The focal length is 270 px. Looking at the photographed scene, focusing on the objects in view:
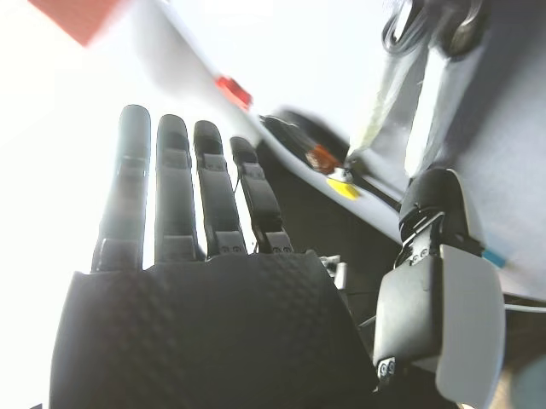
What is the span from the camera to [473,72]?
0.130m

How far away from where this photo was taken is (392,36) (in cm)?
13.6

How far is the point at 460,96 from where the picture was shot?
5.75 inches

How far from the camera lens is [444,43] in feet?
0.394

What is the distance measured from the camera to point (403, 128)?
0.229 metres

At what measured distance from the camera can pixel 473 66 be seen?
4.93 inches

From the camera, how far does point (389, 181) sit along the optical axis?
0.354m

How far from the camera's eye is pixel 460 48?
0.118 meters

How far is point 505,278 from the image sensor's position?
370mm
